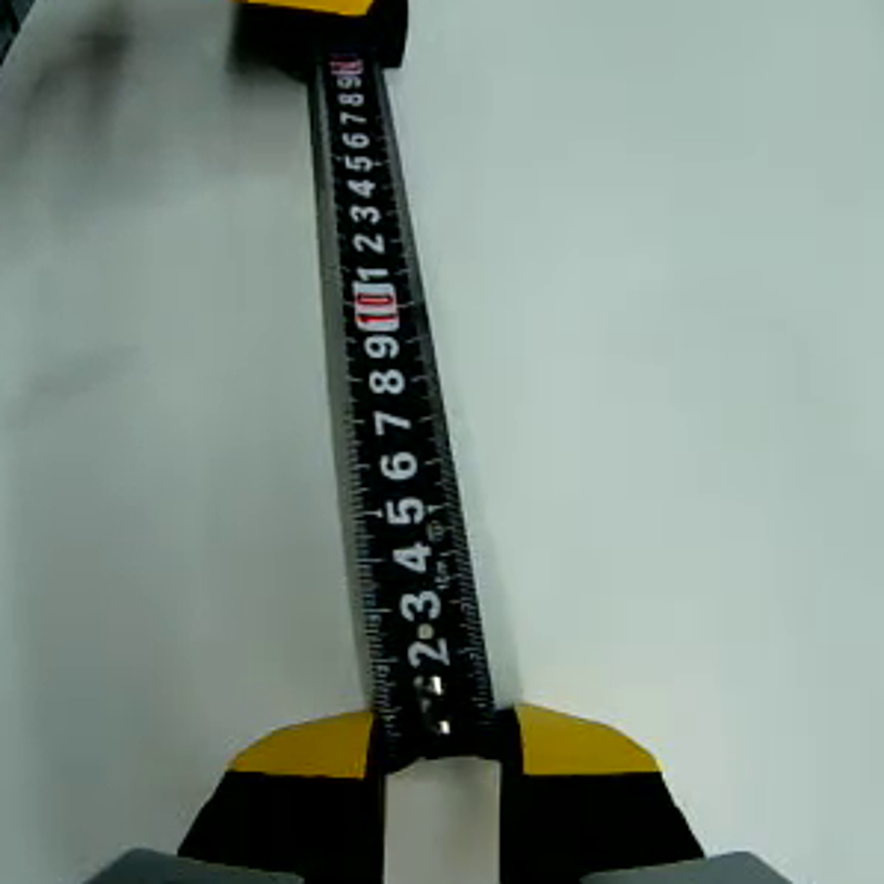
A grasp on the black tape measure requires a jaw opening of about 21 mm.
